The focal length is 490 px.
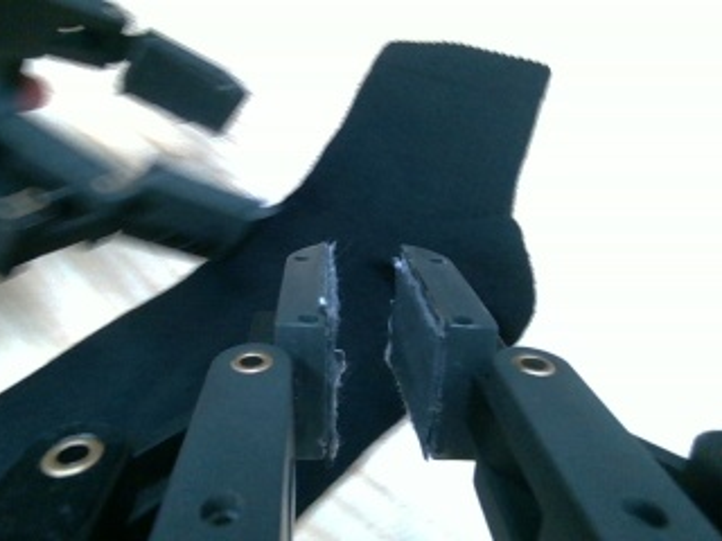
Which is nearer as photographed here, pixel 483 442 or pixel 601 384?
pixel 483 442

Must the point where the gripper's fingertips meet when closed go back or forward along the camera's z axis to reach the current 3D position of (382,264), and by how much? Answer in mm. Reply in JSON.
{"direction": "forward", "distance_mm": 52}

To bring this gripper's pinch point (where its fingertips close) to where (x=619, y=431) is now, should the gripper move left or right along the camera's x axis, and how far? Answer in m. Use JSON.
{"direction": "right", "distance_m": 0.030}

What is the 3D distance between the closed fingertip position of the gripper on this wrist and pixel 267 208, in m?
0.043

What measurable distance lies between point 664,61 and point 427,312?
219mm

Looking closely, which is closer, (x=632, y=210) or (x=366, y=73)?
(x=632, y=210)

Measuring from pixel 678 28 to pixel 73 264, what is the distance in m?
0.288

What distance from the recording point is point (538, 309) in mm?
157

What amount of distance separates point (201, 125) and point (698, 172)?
187 millimetres

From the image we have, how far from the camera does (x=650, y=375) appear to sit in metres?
0.147

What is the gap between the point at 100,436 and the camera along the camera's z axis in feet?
0.190

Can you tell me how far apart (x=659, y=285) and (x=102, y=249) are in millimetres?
188

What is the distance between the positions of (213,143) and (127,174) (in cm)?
9.4

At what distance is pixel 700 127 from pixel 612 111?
3.3cm

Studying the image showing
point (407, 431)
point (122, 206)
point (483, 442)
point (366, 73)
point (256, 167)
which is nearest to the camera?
point (483, 442)

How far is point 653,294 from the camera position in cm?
16.2

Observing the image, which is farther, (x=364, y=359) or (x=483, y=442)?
(x=364, y=359)

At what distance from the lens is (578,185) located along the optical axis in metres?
0.188

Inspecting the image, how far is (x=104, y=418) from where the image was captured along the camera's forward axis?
0.416 feet

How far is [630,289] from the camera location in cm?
16.3

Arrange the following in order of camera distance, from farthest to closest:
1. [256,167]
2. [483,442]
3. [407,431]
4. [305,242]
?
[256,167], [305,242], [407,431], [483,442]

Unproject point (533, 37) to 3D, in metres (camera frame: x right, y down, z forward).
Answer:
(0.082, -0.112, 0.240)

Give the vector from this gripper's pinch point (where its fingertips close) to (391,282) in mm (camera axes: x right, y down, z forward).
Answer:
(9, -2, 48)

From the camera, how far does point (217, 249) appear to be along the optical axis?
0.442 ft

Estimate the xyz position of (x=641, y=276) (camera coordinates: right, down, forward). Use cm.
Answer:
(9.1, 0.2, 16.6)

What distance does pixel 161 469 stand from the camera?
6.1 centimetres

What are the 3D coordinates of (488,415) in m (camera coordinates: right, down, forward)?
(0.019, 0.021, 0.073)
